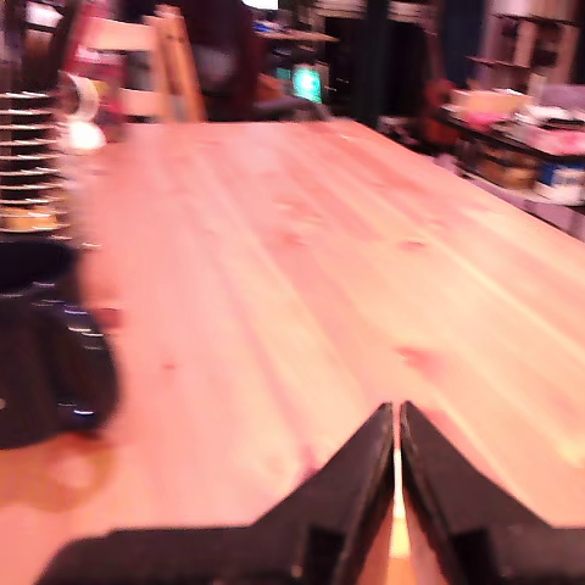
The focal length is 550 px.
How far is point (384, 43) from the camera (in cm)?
320.8
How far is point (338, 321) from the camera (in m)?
0.463
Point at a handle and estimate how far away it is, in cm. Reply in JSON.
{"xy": [85, 407], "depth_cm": 31.8}
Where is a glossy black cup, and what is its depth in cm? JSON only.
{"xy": [48, 378], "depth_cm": 30.7}
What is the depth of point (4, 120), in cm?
44.9
